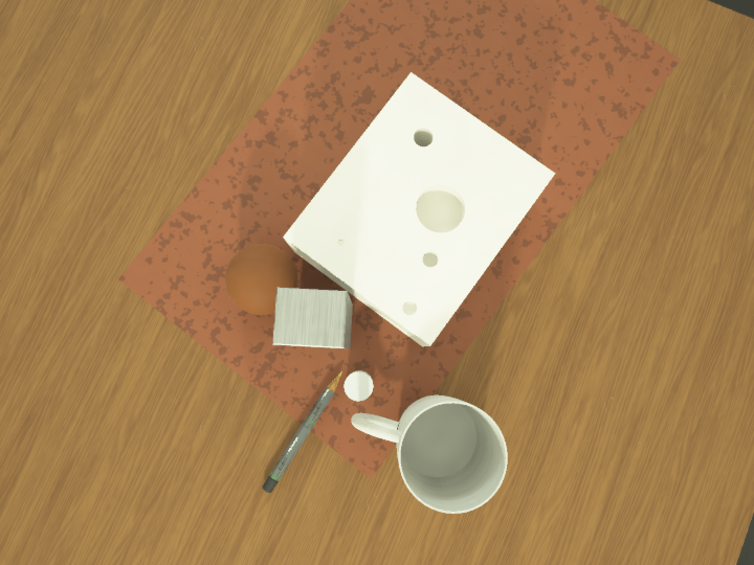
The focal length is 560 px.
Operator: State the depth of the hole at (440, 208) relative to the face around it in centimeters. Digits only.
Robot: 2
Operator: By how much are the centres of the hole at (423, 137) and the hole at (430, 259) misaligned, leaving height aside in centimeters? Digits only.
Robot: 11
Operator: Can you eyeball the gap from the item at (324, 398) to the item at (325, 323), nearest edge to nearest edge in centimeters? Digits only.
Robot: 2
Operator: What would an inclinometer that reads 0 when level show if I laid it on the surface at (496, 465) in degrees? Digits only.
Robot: 89
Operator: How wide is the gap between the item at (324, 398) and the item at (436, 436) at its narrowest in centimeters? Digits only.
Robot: 4
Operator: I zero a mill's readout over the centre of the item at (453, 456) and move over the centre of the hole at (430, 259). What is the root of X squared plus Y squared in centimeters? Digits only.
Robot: 16
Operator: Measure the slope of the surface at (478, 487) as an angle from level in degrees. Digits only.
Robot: 89
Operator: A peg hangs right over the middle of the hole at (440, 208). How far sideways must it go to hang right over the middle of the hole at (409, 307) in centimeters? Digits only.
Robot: 9
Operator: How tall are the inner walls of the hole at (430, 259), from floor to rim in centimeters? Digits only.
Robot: 1
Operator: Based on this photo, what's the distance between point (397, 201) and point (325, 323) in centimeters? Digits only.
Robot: 14
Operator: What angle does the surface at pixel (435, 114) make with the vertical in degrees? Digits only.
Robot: 90
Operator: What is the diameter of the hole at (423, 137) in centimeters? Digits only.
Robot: 2
